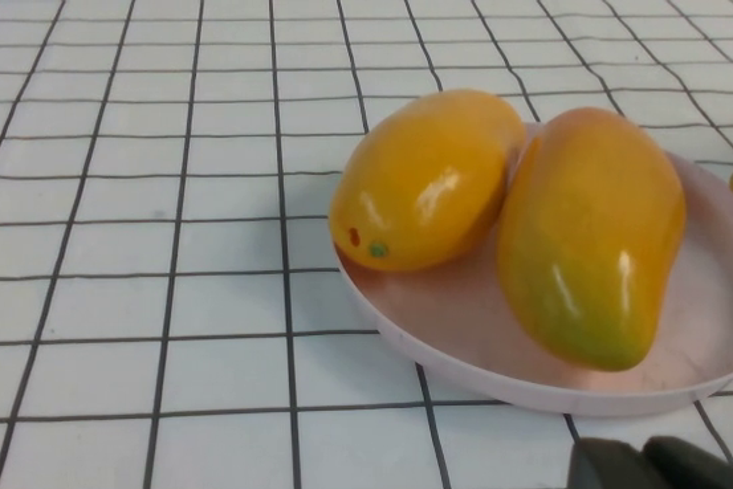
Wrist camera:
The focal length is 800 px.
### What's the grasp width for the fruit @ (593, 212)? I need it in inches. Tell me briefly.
The fruit @ (593, 212) measures 2.5 in across.

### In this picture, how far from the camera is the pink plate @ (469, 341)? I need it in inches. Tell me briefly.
The camera is separated from the pink plate @ (469, 341) by 12.2 in.

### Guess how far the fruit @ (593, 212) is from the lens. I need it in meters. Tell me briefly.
The distance from the camera to the fruit @ (593, 212) is 0.275 m.

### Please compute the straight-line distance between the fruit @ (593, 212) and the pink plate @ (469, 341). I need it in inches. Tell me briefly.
The distance from the fruit @ (593, 212) to the pink plate @ (469, 341) is 2.6 in.

